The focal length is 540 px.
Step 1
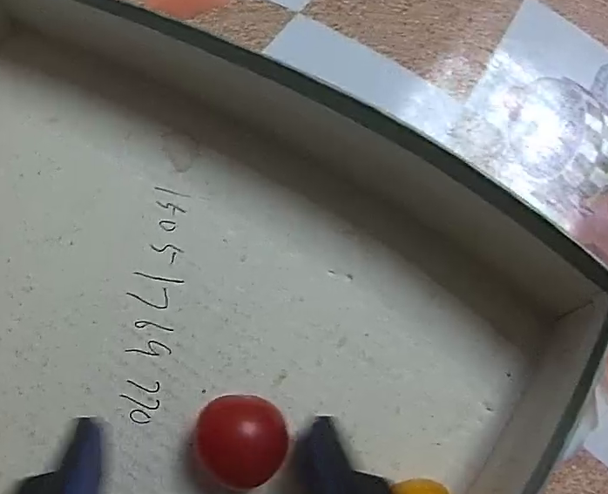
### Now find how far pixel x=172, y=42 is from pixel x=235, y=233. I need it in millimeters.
~53 millimeters.

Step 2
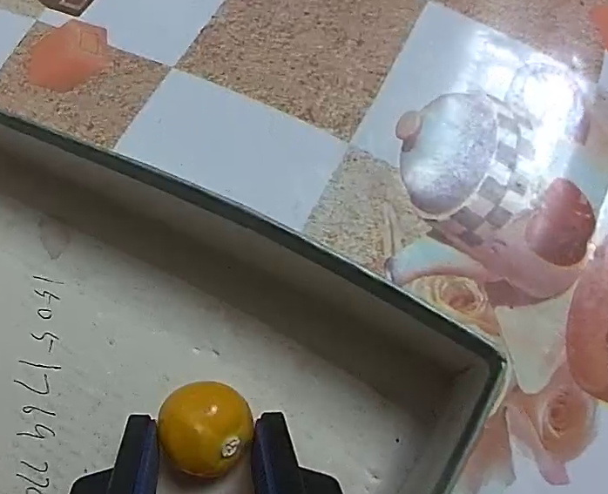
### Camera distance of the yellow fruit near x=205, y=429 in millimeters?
~107 millimeters.

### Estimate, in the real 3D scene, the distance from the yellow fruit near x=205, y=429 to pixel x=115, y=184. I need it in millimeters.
~63 millimeters.

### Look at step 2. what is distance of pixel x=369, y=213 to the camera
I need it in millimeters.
~146 millimeters.

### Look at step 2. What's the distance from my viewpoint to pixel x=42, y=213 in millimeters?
~143 millimeters.

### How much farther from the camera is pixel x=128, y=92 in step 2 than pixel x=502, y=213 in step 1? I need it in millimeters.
45 millimeters.

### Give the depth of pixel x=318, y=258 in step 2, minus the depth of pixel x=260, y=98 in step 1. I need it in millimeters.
-23 millimeters.

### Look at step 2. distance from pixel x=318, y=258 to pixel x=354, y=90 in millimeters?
~71 millimeters.

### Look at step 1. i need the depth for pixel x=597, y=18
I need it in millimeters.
~174 millimeters.

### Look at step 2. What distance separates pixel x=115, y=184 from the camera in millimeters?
~125 millimeters.

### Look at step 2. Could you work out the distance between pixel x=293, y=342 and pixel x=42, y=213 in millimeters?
~81 millimeters.

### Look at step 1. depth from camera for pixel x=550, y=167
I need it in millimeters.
~154 millimeters.

